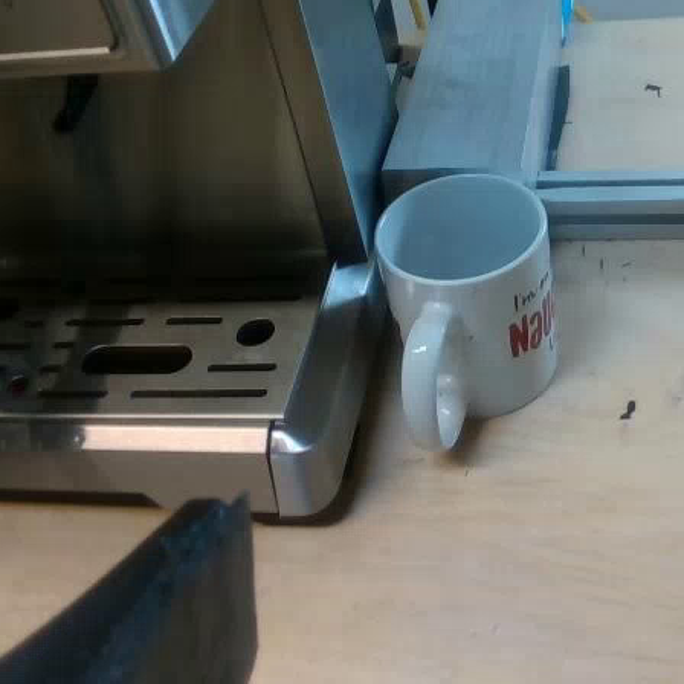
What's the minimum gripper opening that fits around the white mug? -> Side to side, the width of the white mug is about 7.7 cm.
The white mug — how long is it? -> Taking its longest dimension, the white mug measures about 12.1 cm.
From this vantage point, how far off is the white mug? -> The white mug is at a depth of 41.7 cm.
